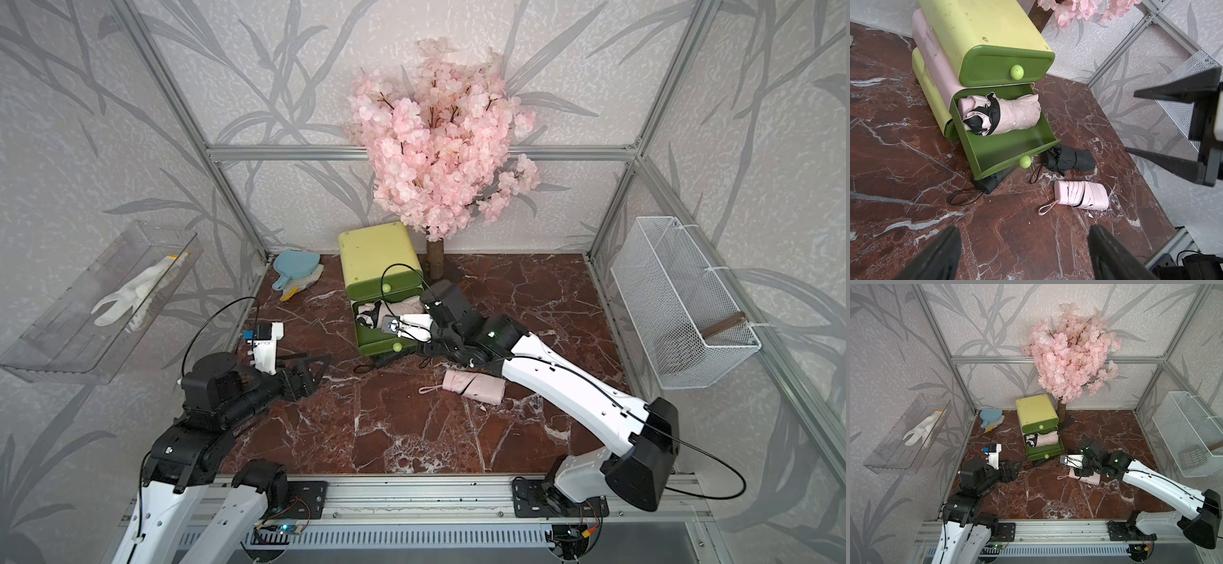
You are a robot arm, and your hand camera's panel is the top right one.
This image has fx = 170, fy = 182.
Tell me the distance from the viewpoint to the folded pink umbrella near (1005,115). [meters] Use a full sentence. The distance between the lens and the folded pink umbrella near (1005,115) is 0.311 meters.
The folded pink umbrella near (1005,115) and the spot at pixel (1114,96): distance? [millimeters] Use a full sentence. As the crow flies, the folded pink umbrella near (1005,115) to the spot at pixel (1114,96) is 773 millimeters.
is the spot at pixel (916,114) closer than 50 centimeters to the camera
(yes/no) yes
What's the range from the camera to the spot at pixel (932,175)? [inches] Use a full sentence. The range from the camera to the spot at pixel (932,175) is 12.3 inches.
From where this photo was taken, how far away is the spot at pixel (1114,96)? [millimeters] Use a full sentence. The camera sees the spot at pixel (1114,96) at a depth of 910 millimeters.
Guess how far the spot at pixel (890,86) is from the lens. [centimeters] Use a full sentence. The z-distance from the camera to the spot at pixel (890,86) is 35.3 centimeters.
